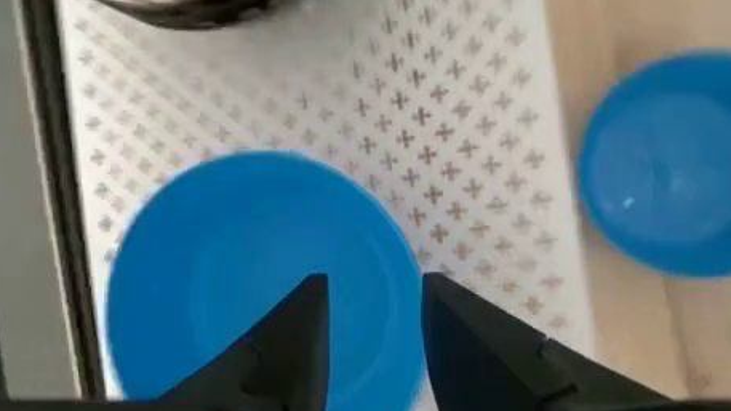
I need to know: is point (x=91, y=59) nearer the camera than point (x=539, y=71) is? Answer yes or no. no
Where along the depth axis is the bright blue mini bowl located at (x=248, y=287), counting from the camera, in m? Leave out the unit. 0.225
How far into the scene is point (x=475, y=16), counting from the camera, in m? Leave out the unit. 0.211
